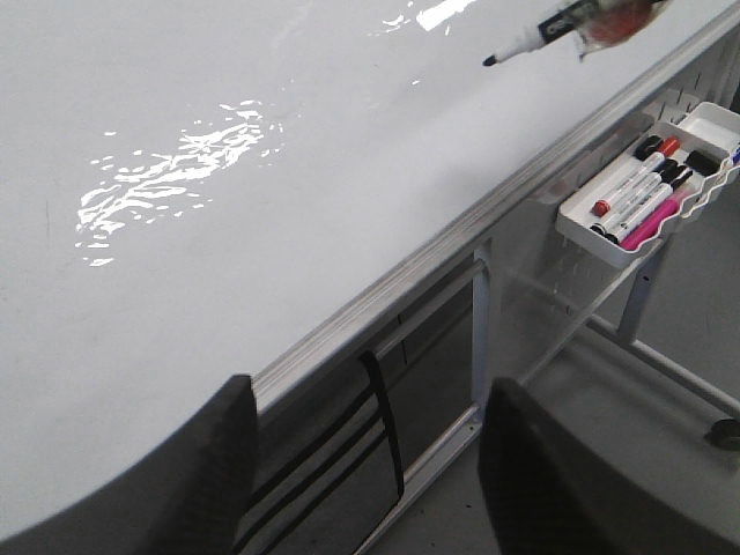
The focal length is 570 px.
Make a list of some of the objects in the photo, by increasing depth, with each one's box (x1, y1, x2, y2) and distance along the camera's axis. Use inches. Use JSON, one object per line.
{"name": "black marker", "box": [483, 0, 629, 66], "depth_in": 11.2}
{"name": "pink marker", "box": [620, 170, 698, 251], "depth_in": 21.7}
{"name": "black eraser", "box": [686, 149, 722, 177], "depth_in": 24.0}
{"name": "red marker", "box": [592, 136, 681, 216], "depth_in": 24.5}
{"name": "black eraser", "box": [634, 135, 663, 161], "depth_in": 24.6}
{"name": "white plastic tray", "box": [556, 103, 740, 268], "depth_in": 27.8}

